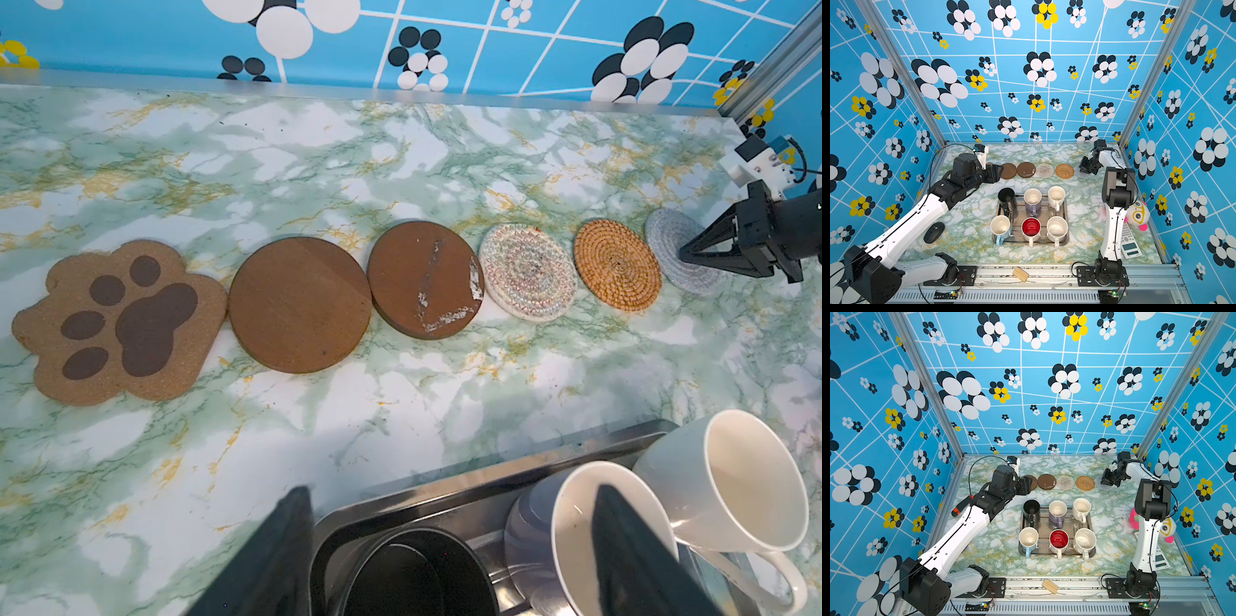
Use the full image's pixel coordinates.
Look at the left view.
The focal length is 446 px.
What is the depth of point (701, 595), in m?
0.066
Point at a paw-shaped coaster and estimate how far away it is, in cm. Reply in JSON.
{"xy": [122, 320], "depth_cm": 31.8}
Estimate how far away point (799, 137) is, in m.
0.702
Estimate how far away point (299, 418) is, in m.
0.327
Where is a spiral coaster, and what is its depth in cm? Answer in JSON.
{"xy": [670, 233], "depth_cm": 54.0}
